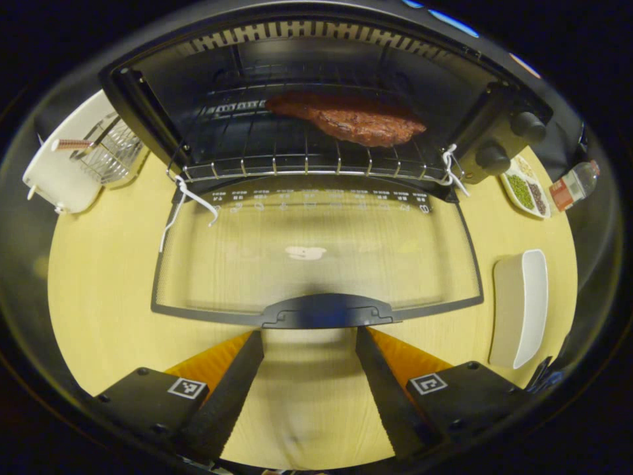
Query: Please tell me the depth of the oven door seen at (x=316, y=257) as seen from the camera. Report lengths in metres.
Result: 0.179
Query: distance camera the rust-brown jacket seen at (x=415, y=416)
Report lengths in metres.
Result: Not found.
